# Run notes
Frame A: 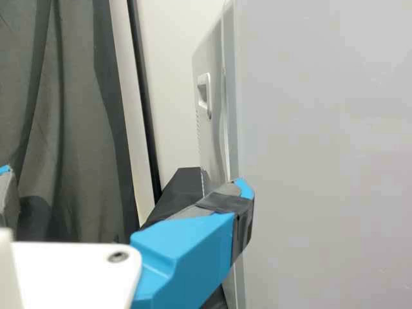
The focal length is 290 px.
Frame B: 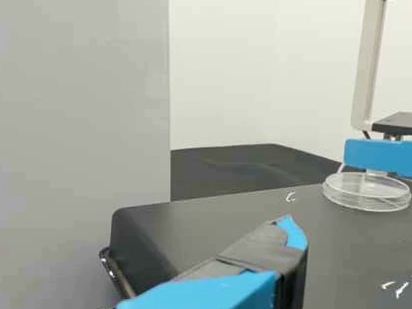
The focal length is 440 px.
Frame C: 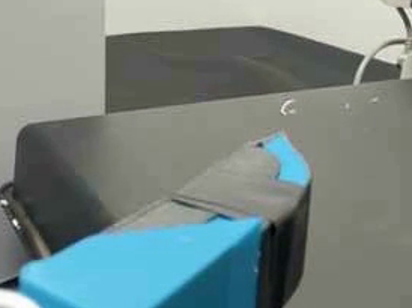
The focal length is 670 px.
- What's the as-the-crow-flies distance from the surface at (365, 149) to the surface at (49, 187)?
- 14.4 centimeters.
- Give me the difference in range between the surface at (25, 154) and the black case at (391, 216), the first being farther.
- 7.1 centimeters.
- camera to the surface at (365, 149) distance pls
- 31.1 centimeters.
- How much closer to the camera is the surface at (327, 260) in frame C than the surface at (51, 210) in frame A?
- 47.7 centimeters.
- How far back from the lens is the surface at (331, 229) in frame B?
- 29.2 centimeters.
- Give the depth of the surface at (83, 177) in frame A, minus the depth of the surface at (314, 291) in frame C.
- 52.3 centimeters.
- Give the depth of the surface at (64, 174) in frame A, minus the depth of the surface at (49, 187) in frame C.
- 43.2 centimeters.
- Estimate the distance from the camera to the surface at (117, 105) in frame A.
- 71.1 centimeters.
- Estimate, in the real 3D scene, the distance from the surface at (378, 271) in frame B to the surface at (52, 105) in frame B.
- 23.2 centimeters.
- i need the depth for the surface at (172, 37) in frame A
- 68.4 centimeters.
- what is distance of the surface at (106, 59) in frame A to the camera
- 68.5 centimeters.
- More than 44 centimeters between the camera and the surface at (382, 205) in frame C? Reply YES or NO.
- NO.
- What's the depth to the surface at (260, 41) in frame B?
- 106.8 centimeters.
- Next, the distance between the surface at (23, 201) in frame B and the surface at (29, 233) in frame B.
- 2.4 centimeters.
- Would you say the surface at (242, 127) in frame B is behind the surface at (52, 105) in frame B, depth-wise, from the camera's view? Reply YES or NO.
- YES.
